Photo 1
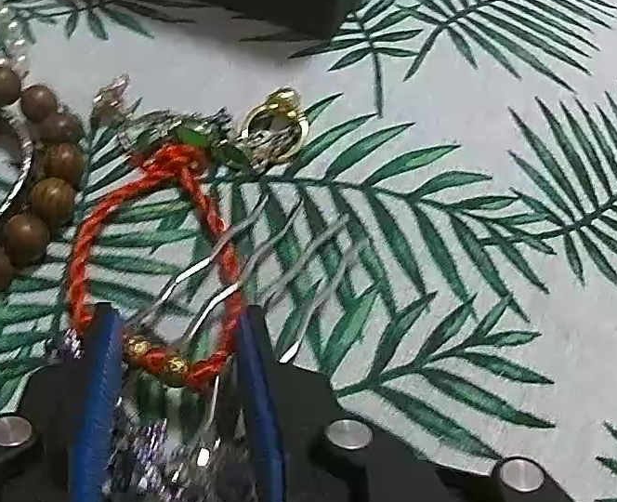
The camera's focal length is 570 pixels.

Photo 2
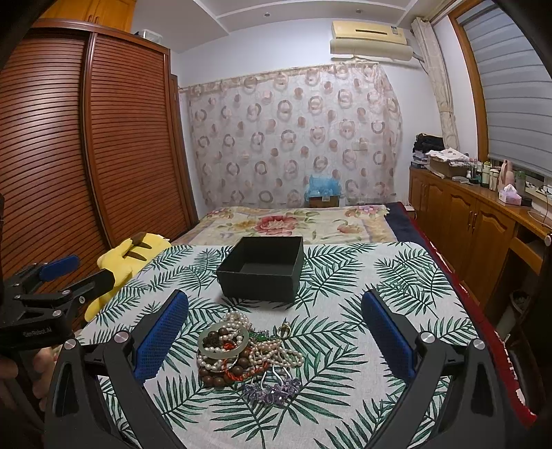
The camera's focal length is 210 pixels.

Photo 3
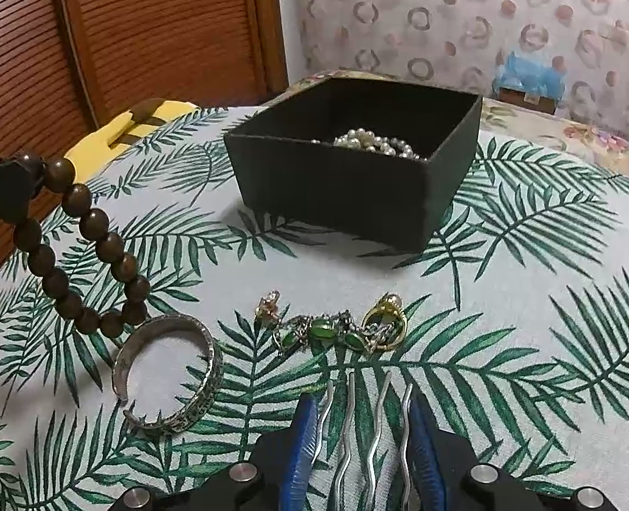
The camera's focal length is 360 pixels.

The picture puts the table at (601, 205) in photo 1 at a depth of 17.9 cm.
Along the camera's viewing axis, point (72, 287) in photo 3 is 22.1 cm out.
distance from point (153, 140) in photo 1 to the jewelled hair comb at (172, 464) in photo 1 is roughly 9.9 cm
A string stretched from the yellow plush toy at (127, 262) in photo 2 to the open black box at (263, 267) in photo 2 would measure 58.0 cm.
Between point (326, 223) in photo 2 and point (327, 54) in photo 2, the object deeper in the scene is point (327, 54) in photo 2.
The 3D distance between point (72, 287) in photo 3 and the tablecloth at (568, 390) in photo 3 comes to 30.9 cm.
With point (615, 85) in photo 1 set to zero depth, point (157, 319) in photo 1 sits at -7.0 cm.
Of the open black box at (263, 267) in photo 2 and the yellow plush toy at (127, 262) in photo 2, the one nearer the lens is the open black box.
